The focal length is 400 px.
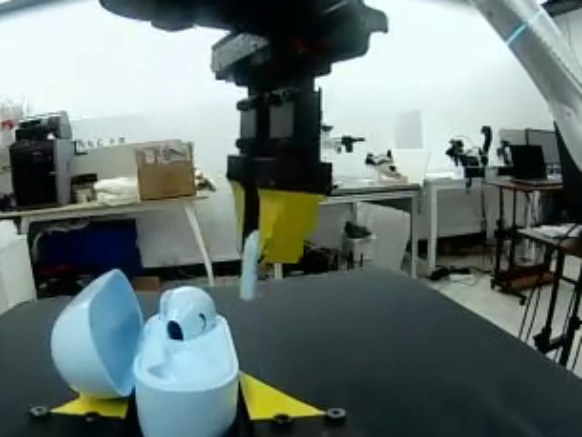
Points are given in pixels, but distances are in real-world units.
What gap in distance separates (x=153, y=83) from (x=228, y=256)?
1.500m

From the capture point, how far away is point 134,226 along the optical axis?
106.63 inches

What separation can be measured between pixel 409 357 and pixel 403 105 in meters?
3.139

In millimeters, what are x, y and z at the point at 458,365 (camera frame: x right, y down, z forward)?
(184, 149, 381)

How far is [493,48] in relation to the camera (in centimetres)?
340.5

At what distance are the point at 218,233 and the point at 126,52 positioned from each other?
1621 millimetres

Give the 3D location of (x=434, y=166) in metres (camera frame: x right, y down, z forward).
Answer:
(1.246, -0.432, 3.300)

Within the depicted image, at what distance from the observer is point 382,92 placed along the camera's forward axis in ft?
10.461

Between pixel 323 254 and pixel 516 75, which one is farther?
pixel 516 75

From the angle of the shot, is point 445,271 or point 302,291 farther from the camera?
point 445,271

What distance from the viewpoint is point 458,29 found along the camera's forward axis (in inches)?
130.61

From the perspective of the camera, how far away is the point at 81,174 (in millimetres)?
2534

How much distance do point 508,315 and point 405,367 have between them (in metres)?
2.245

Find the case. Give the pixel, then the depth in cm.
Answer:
[186,395], 7.5 cm

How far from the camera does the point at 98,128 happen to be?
9.002 feet

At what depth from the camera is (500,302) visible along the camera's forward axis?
2.398m

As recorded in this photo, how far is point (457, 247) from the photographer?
357.3cm

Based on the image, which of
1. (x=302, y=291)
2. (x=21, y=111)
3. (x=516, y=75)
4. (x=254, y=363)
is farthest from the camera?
(x=516, y=75)
